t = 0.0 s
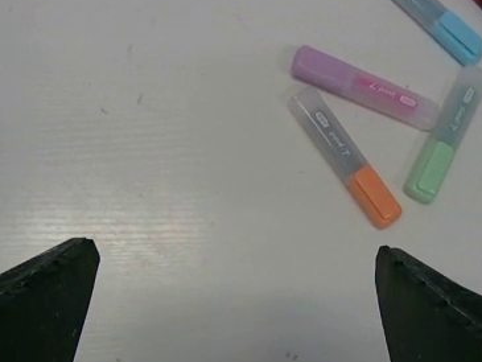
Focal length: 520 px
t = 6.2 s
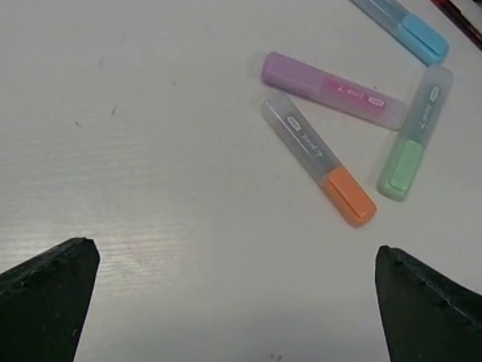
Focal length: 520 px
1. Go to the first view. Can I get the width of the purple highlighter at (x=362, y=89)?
Approximately 0.9 inches
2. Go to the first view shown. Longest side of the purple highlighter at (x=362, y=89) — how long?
Approximately 4.7 inches
